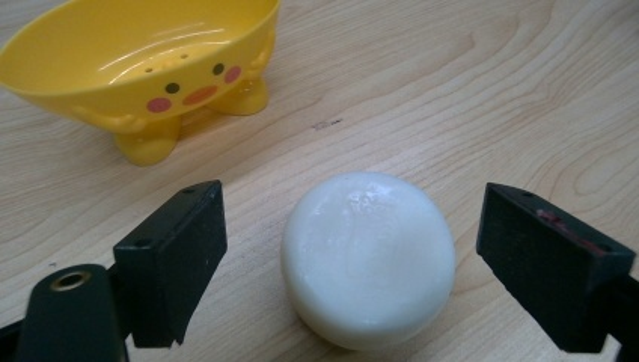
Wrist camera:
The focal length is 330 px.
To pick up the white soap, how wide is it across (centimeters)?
Something like 6.1 cm.
